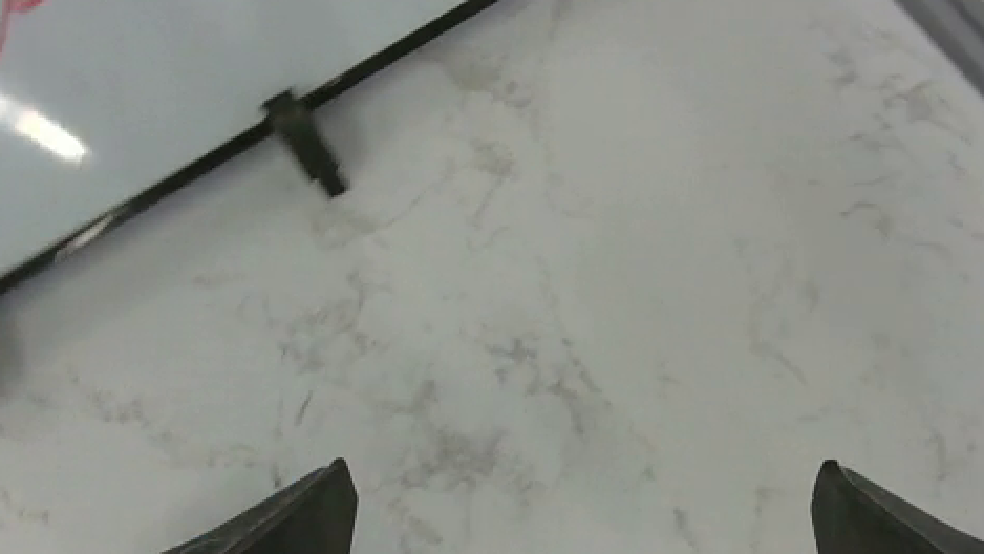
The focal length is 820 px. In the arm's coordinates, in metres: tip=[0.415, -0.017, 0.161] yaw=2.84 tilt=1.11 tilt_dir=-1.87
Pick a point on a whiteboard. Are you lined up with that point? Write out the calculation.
Whiteboard: at (120, 13)
Going straight down, the gripper lands at: (589, 533)
Offset right in the image ≈ -0.149 m
Offset up in the image ≈ 0.161 m
Image right, in the arm's axes = (cos(yaw), sin(yaw)) = (cos(2.84), sin(2.84)) = (-0.955, 0.297)
Image up, in the arm's axes = (-sin(yaw), cos(yaw)) = (-0.297, -0.955)
Move = offset right × image right + offset up × image up = -0.149 × (-0.955, 0.297) + 0.161 × (-0.297, -0.955) = (0.094, -0.198) m
New position = tip + move = (0.415, -0.017) + (0.094, -0.198) = (0.509, -0.215) m
Distance to move = √(0.094² + (-0.198)²) = 0.219 m
Lined up (within 0.02 m)? 0.219 ≥ 0.02, so no
